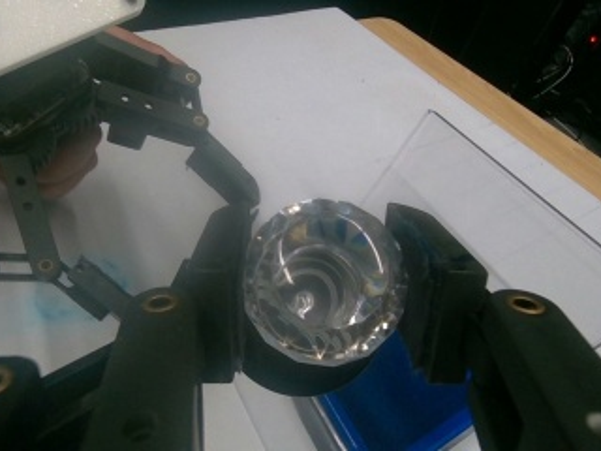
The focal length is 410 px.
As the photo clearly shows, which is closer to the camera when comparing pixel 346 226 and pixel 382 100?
pixel 346 226

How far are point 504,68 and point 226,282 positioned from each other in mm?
1598

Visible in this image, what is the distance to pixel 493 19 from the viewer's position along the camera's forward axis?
4.179ft

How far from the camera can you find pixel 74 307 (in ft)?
0.72

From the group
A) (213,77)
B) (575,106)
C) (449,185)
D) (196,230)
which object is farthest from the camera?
(575,106)

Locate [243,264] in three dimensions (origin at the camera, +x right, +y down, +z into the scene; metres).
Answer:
(-0.012, 0.008, 0.087)

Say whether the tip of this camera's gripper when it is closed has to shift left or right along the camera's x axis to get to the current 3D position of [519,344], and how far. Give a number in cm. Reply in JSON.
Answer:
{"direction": "right", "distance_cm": 2.8}

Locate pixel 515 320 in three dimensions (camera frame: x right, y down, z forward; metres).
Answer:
(0.035, 0.015, 0.067)

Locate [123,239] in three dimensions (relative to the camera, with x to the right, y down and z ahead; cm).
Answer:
(-11.2, 0.9, 25.2)

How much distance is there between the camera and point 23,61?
0.434 ft

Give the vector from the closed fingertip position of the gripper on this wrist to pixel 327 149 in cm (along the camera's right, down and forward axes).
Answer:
(1.8, -7.0, 23.0)

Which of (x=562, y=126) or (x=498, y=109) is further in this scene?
(x=562, y=126)

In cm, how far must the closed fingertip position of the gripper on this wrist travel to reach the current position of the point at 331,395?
11.1

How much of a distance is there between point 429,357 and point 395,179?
7.00 inches

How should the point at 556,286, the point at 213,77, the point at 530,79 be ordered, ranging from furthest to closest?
the point at 530,79
the point at 213,77
the point at 556,286

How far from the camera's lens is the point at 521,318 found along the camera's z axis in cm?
6.7

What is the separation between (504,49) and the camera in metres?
1.35

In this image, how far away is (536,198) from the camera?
0.20 m

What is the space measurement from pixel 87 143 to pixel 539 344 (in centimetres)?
20.5

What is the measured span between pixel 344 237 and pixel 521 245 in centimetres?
14.9

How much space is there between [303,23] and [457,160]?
0.36m

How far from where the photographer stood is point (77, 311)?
0.22 metres

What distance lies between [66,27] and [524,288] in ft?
0.74

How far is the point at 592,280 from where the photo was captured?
183 millimetres

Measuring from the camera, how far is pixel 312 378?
9.5 centimetres

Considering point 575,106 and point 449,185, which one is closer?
point 449,185

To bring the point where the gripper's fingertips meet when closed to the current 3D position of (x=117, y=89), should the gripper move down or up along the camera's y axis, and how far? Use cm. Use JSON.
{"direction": "up", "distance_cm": 6.5}
